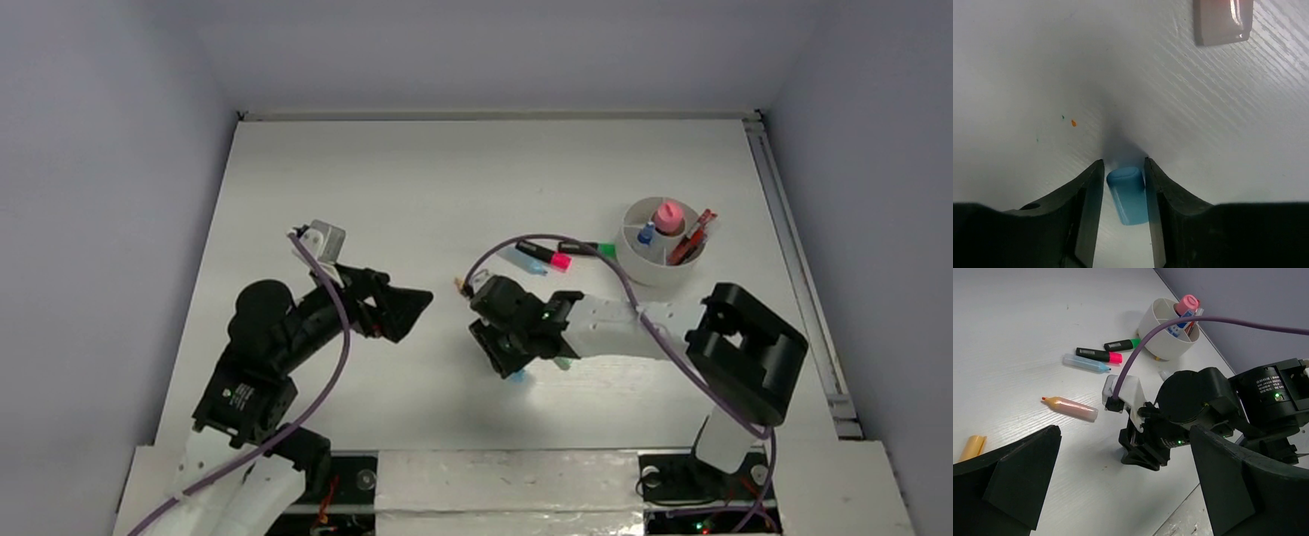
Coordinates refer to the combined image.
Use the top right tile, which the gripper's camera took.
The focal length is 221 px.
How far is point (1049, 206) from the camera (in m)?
0.07
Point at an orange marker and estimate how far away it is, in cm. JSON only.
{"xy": [1223, 22], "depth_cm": 10.5}
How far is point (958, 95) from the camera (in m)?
0.14
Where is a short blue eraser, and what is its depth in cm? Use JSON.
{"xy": [1128, 195], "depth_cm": 14.0}
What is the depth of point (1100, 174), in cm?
13.4
